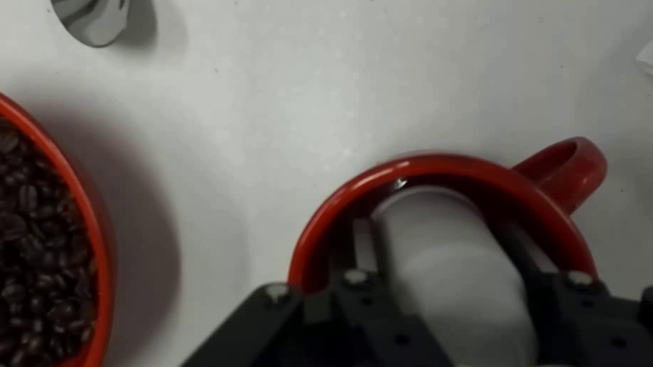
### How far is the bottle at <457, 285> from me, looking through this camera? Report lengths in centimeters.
Its depth is about 12.6 cm.

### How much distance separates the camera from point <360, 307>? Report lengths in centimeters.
About 11.4 cm.

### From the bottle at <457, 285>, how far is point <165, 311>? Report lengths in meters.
They're about 0.176 m apart.

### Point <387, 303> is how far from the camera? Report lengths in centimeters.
Estimated at 11.5 cm.

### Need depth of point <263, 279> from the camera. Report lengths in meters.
Estimated at 0.246 m.

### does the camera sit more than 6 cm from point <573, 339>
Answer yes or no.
Yes.

